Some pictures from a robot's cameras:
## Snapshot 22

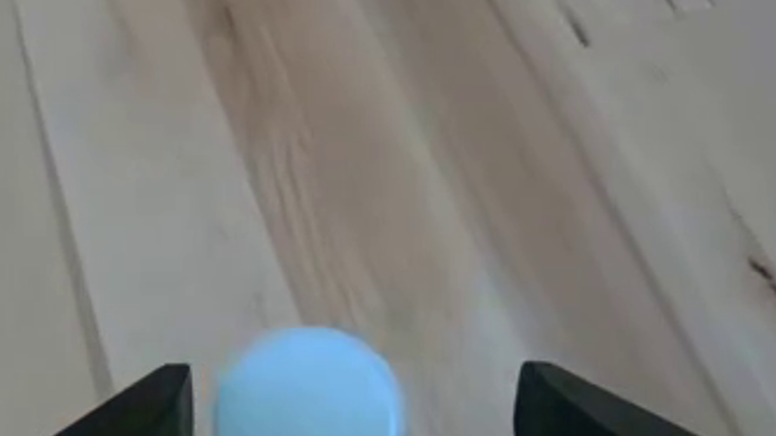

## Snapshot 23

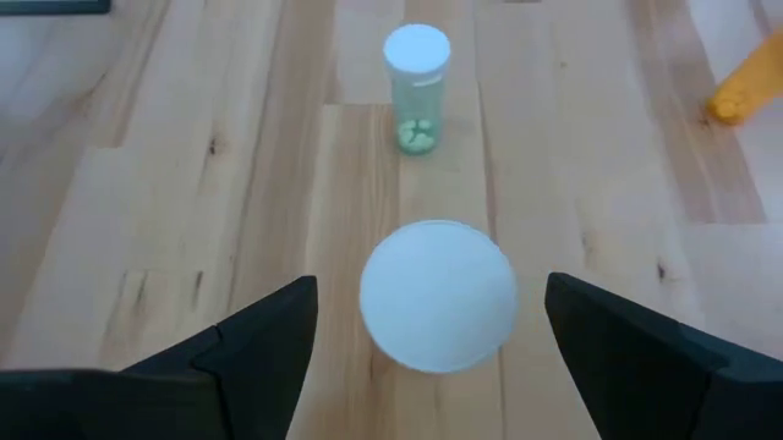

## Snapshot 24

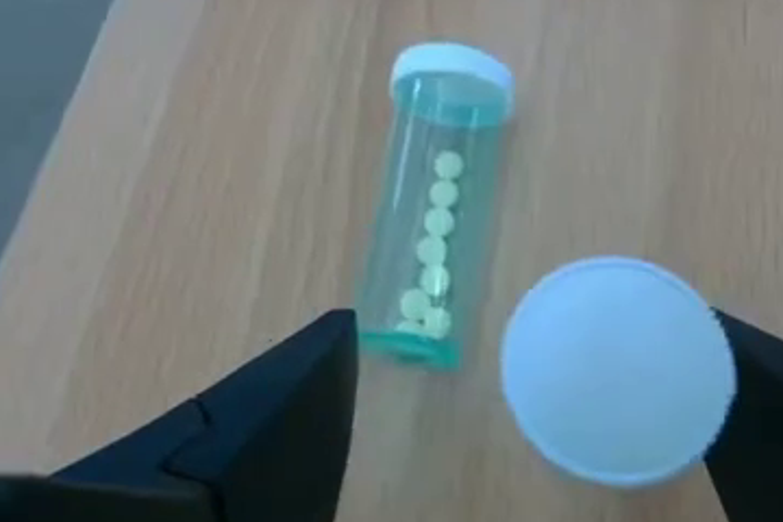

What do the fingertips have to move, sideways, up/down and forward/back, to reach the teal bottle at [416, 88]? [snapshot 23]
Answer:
0.1 inches left; 2.0 inches up; 3.0 inches forward
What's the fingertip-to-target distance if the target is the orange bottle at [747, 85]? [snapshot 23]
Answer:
8.1 inches
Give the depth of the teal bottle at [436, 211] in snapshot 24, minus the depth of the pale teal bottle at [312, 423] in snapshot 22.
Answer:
1.7 inches
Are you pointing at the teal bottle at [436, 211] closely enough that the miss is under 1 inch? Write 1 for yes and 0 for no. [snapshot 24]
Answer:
1
